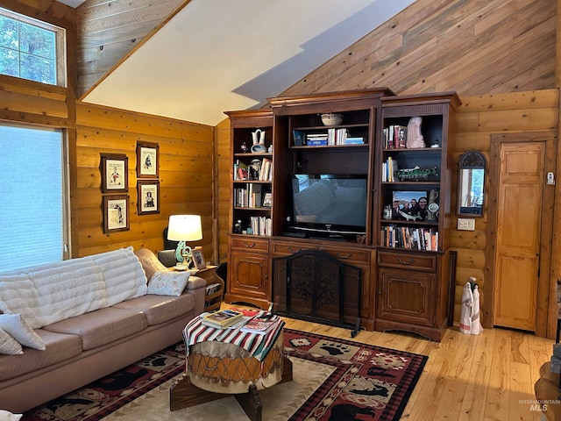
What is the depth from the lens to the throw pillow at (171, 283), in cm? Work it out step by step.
Opposite edges: (148, 282), (187, 283)
True span across the line of sight ≈ 35.7 cm
Span in the image = √((187 - 148)² + (283 - 282)²) = 39 px
Focal length ≈ 440 px
Distance = focal length × true span / span in the image = 440 × 35.7 / 39 = 402.8 cm
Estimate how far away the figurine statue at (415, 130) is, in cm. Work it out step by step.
Opposite edges: (415, 116), (415, 148)
True span across the line of sight ≈ 30.9 cm
Span in the image = 148 - 116 = 32 px
Distance = focal length × true span / span in the image = 440 × 30.9 / 32 = 424.9 cm
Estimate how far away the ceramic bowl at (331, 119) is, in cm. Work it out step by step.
Opposite edges: (320, 119), (342, 119)
True span across the line of sight ≈ 23.6 cm
Span in the image = 342 - 320 = 22 px
Distance = focal length × true span / span in the image = 440 × 23.6 / 22 = 472.0 cm
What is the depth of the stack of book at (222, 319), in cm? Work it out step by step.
Opposite edges: (202, 323), (242, 314)
True span across the line of sight ≈ 28.5 cm
Span in the image = √((242 - 202)² + (323 - 314)²) = 41 px
Distance = focal length × true span / span in the image = 440 × 28.5 / 41 = 305.9 cm
